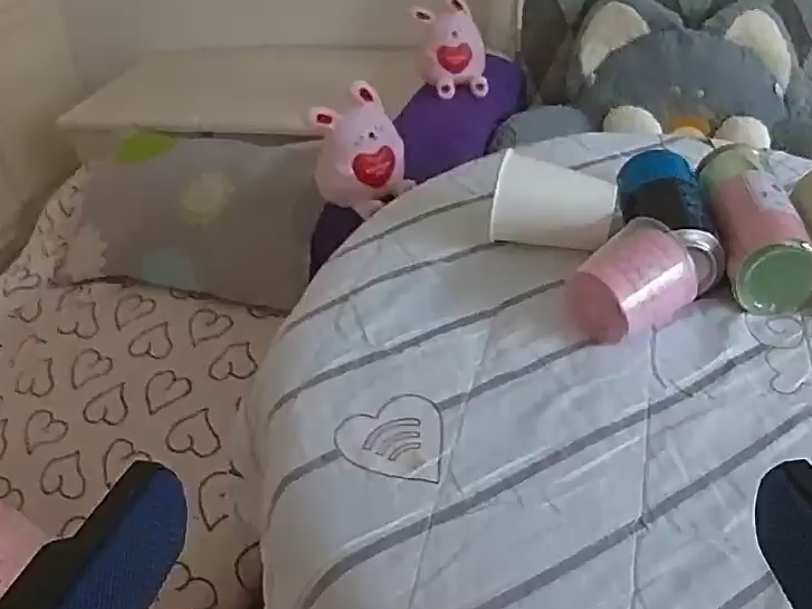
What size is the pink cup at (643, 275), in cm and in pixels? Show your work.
Physical size ≈ 8.9 cm
Endpoints: (579, 330), (683, 243)
Size in pixels = sqrt((683 - 579)^2 + (330 - 243)^2) = 136 px
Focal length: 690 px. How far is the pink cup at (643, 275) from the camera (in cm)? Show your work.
Distance = focal length * physical size / size in pixels = 690 * 8.9 / 136 = 45.2 cm
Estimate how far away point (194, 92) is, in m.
1.498
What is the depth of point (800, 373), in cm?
40.8
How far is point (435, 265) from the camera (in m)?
0.521
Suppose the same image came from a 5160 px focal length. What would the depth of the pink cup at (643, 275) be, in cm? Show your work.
Distance = focal length * physical size / size in pixels = 5160 * 8.9 / 136 = 337.7 cm
